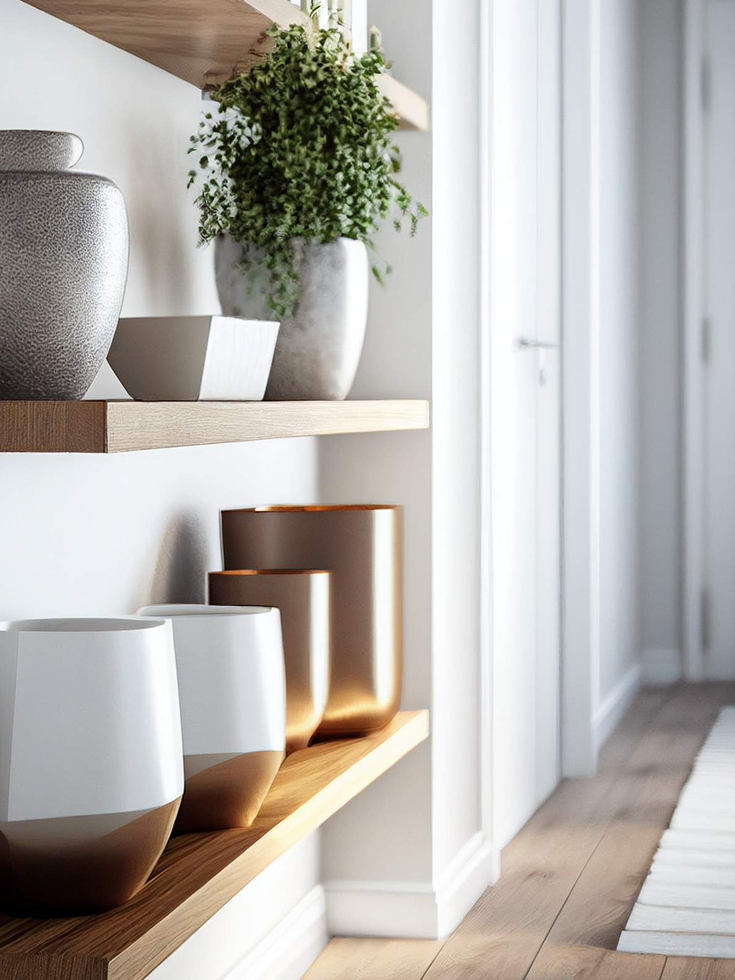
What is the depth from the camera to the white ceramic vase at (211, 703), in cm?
169.7
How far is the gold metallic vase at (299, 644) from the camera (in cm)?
202.5
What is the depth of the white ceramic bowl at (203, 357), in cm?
157.8
